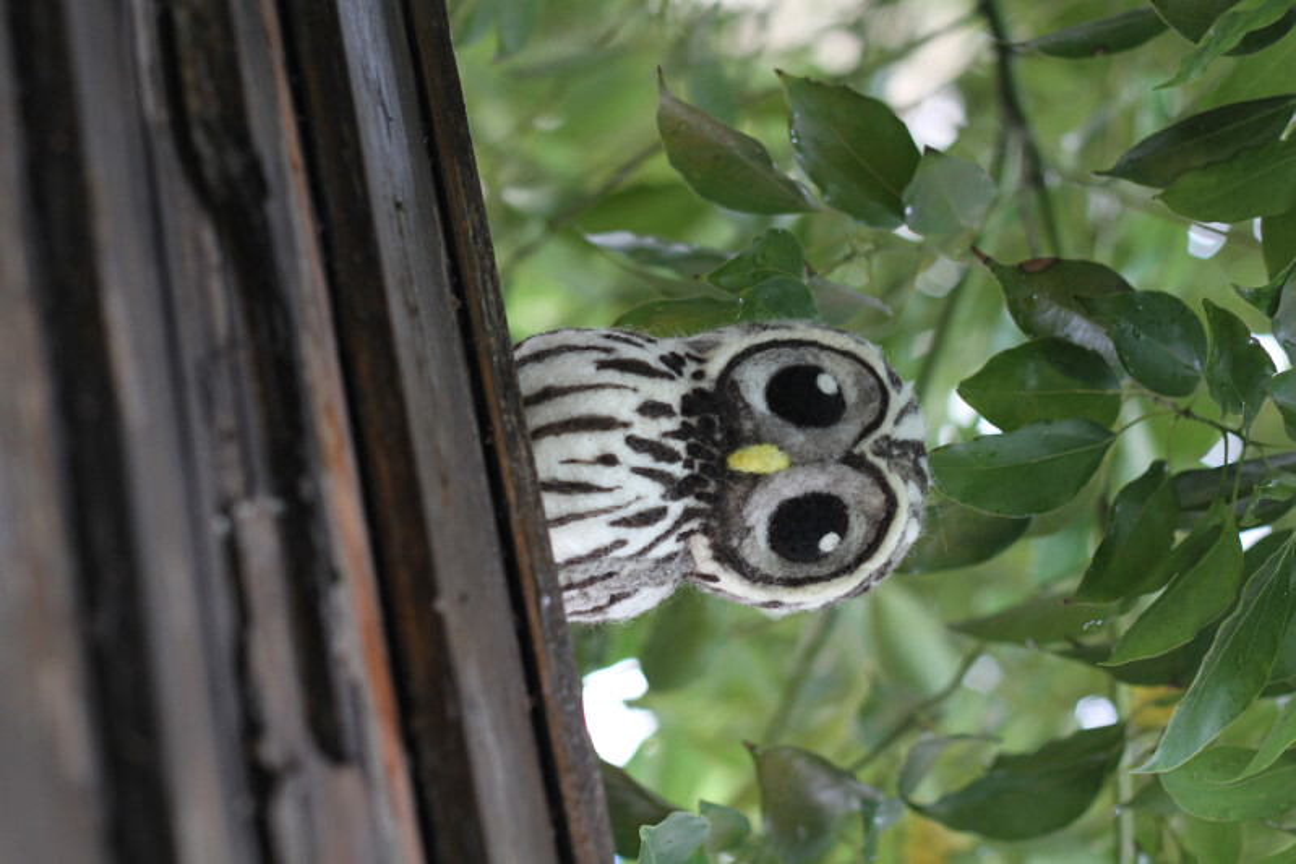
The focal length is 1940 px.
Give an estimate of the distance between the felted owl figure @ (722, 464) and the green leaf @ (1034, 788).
18.6 cm.
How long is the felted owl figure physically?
9.6 cm.
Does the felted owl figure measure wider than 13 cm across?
Nope.
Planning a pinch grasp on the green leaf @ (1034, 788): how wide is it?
2.6 cm.
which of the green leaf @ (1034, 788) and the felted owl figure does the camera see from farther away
The green leaf.
